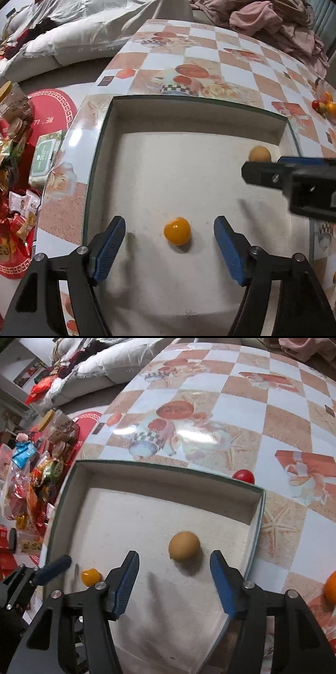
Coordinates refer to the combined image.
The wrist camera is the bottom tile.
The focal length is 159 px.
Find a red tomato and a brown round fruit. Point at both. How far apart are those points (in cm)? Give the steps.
Red tomato: at (243, 476), depth ≈ 12.2 cm
Brown round fruit: at (184, 546), depth ≈ 11.5 cm
Difference across the image ≈ 7.5 cm
Depth difference = 12.2 - 11.5 = 0.7 cm
Straight-line distance = √(difference across the image² + depth difference²) = √(7.5² + 0.7²) = 7.5 cm
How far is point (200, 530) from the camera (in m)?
0.140
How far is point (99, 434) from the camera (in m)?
0.212
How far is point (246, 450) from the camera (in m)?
0.143
